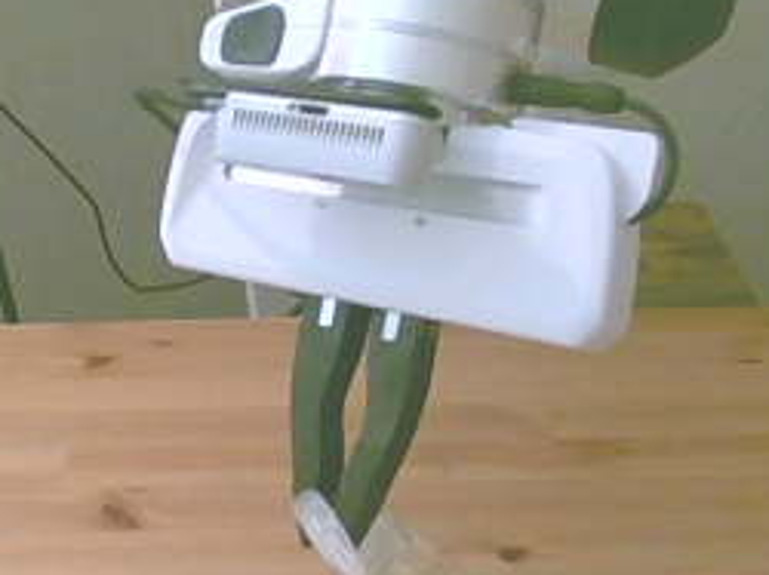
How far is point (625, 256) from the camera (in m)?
0.43
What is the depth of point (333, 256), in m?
0.47
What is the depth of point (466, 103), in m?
0.44
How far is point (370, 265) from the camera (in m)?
0.46
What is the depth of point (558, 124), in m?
0.43
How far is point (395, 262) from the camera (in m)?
0.46
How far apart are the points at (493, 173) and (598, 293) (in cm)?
6.1
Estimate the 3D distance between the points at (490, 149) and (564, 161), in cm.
2.9
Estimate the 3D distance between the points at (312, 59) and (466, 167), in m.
0.07
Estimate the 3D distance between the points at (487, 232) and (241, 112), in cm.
12.0
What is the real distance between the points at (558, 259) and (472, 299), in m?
0.04
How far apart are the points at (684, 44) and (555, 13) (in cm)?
5.9
